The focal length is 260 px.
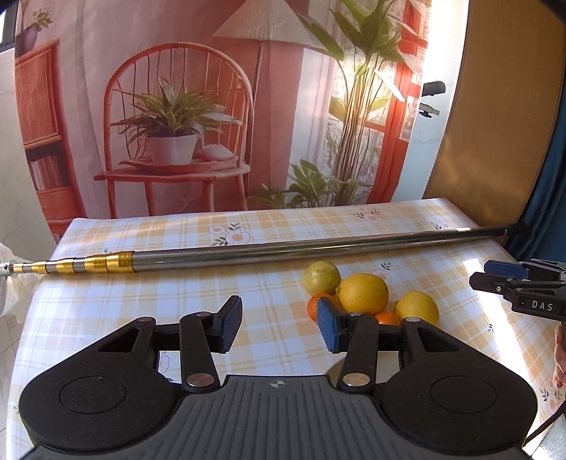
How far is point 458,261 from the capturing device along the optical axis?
412 millimetres

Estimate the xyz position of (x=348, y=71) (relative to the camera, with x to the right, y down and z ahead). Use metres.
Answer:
(0.186, -0.447, 0.587)

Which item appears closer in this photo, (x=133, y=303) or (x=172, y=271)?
(x=133, y=303)

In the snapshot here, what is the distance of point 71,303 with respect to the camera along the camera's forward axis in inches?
10.40

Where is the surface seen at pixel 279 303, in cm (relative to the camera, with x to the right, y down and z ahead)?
(0.2, 7.9, 31.7)

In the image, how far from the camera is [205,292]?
12.50 inches

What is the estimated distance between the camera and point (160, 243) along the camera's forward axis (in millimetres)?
382

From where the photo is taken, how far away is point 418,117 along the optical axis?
869mm

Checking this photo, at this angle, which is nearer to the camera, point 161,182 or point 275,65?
point 275,65

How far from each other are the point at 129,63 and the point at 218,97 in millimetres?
257

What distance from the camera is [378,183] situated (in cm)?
80.9

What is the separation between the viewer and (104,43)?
1.339 ft

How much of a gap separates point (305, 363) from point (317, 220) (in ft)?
0.914

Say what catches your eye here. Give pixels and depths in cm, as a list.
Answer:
- telescopic pole (283, 253): 36.4 cm
- checked tablecloth (148, 301): 29.3 cm

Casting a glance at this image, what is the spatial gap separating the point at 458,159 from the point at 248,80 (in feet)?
1.971

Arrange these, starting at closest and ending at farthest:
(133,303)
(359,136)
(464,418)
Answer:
1. (464,418)
2. (133,303)
3. (359,136)

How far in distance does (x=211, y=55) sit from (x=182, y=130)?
0.687 ft

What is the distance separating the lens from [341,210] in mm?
517
